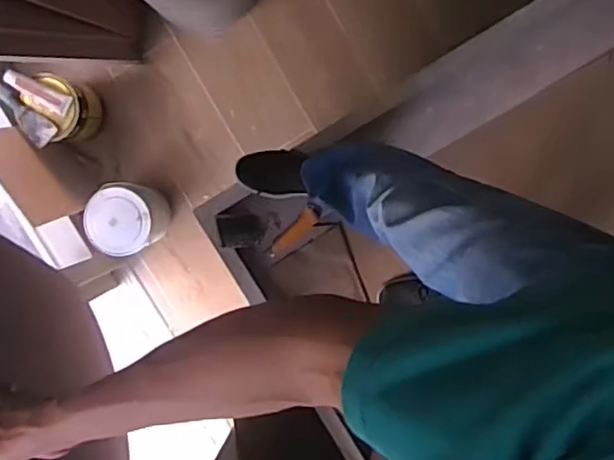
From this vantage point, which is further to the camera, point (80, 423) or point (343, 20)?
point (343, 20)

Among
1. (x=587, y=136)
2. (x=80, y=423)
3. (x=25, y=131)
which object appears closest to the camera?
(x=80, y=423)

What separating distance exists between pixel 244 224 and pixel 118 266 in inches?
23.40

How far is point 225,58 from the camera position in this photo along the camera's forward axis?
1688 millimetres

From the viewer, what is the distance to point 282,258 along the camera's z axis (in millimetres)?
1385

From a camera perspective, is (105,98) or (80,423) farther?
(105,98)

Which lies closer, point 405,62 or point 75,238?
point 75,238

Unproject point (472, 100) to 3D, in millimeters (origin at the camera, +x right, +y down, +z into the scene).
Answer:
(331, -261, 1257)

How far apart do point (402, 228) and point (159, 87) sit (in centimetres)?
110.7

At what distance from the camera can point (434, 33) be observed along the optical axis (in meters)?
1.819

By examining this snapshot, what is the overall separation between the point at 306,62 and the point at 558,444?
1654mm

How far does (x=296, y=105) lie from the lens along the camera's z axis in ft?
5.821

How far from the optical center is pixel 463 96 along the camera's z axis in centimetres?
125.7

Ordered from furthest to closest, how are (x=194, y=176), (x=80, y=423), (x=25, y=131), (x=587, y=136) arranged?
(x=194, y=176) → (x=25, y=131) → (x=587, y=136) → (x=80, y=423)

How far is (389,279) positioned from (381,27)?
0.794 metres

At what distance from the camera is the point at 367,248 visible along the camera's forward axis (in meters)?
1.376

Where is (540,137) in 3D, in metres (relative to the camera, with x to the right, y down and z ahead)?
(0.466, -0.185, 1.255)

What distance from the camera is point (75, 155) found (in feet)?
5.586

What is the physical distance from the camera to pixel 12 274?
34.75 inches

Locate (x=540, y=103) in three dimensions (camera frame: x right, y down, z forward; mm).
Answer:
(468, -254, 1256)

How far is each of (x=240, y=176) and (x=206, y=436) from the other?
1.077m

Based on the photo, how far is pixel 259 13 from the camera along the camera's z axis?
1.687 meters

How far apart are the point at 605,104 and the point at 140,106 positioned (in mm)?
1152
